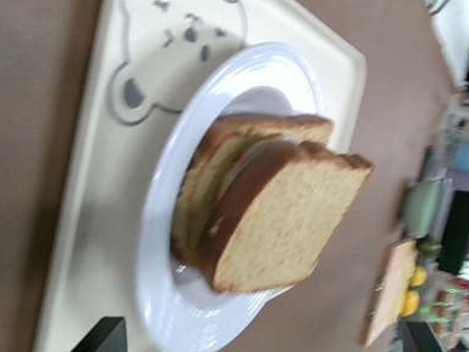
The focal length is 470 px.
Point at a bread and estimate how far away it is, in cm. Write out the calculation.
Pixel: (274, 218)
Edges: (231, 292), (318, 144)
Size in pixels = sqrt((318 - 231)^2 + (292 - 144)^2) = 172 px
Real size: about 11.3 cm
Distance = focal length * real size / size in pixels = 470 * 11.3 / 172 = 30.9 cm
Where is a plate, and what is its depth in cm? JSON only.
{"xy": [191, 321], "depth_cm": 31.1}
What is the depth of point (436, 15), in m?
0.871
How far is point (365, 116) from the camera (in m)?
0.635
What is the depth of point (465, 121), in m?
1.279
